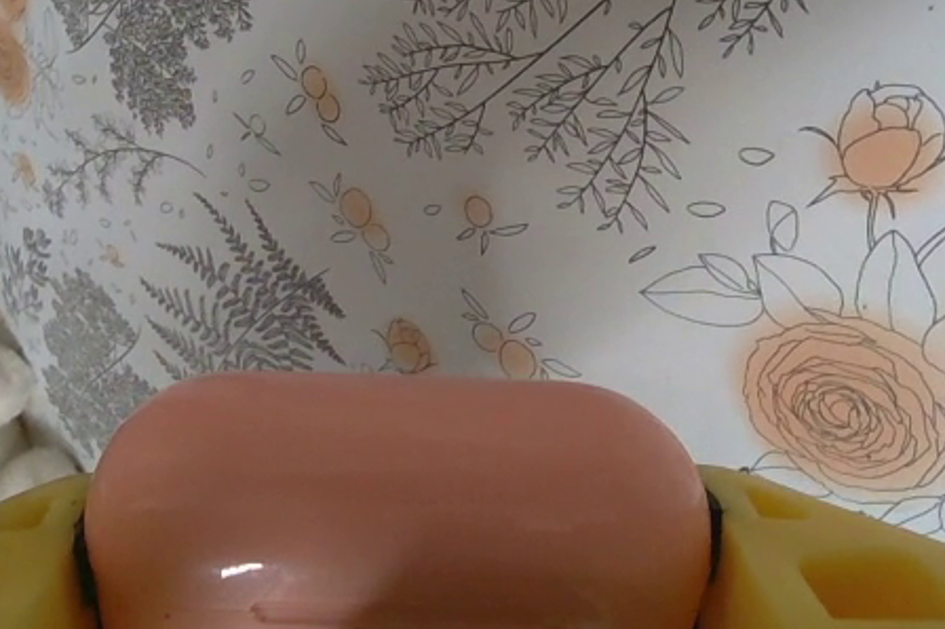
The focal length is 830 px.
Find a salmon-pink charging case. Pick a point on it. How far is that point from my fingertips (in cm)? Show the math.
Where the fingertips would meet: pixel (394, 518), depth: about 9.3 cm
Salmon-pink charging case: pixel (315, 541), depth: about 7.0 cm
Forward = object depth - fingertip depth = 7.0 - 9.3 = -2.3 cm
Right of the fingertips: about -0.7 cm
Down from the fingertips: about -0.7 cm
Distance = sqrt(forward^2 + right^2 + down^2) = sqrt((-2.3)^2 + (-0.7)^2 + (-0.7)^2) = 2.5 cm
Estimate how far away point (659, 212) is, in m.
0.172
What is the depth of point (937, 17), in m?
0.127
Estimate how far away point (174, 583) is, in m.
0.071
